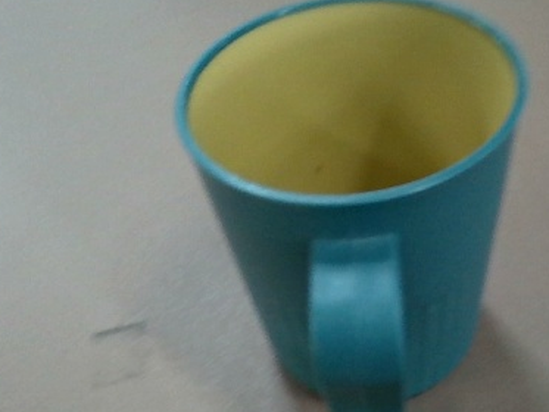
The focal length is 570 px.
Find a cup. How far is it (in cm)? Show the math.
Location: (346, 124)
Endpoints: (308, 2), (463, 357)
Span in the image = √((463 − 308)² + (357 − 2)²) = 387 px
True span ≈ 11.6 cm
Depth = focal length × true span / span in the image = 570 × 11.6 / 387 = 17.1 cm
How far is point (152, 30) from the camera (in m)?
0.348
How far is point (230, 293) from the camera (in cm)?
22.0
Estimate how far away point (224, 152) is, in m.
0.153
